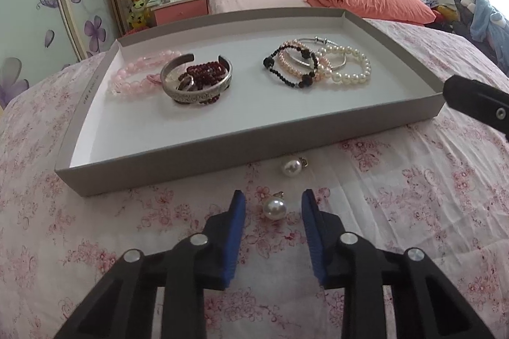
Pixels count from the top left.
Q1. A speaker who always confuses left and right asks for 'the left one' of the round white pearl earring at 273,206 and the pink nightstand at 186,7 in this picture. Which do they actually want, the pink nightstand at 186,7 or the round white pearl earring at 273,206?
A1. the round white pearl earring

Q2. Suppose the silver cuff at 183,97 was accidentally set down in the round white pearl earring at 273,206's spot. To return it, should it go left or right in this view?
A2. left

Q3. Would the pink nightstand at 186,7 take up less of the picture if it were relocated to the round white pearl earring at 273,206's position?
A3. no

Q4. Using the usual image convention with the origin at the top-left corner, which has a smaller row index: the round white pearl earring at 273,206 or the pink nightstand at 186,7?
A4. the pink nightstand

